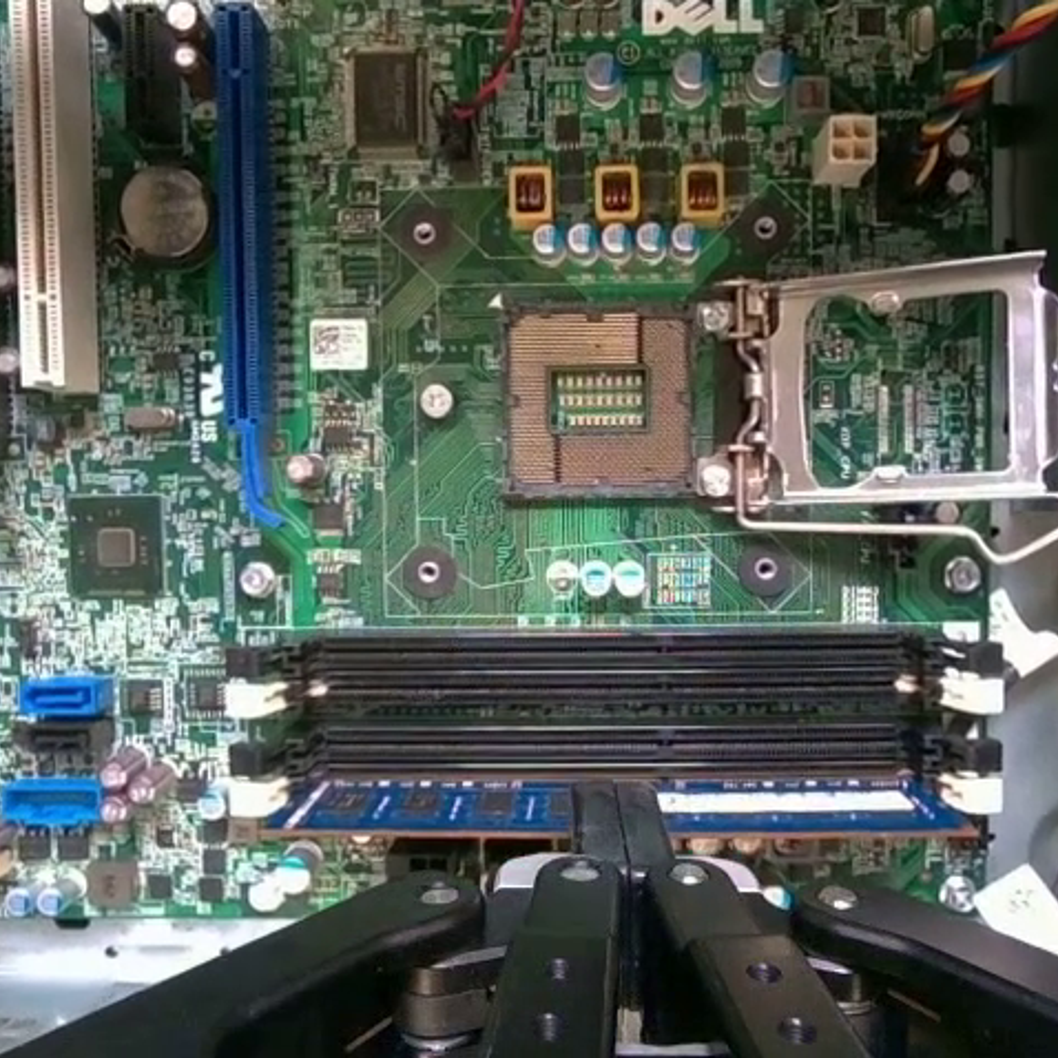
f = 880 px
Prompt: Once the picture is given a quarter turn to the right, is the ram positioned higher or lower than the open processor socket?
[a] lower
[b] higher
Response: [b]

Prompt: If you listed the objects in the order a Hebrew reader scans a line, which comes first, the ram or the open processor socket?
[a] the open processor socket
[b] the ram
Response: [a]

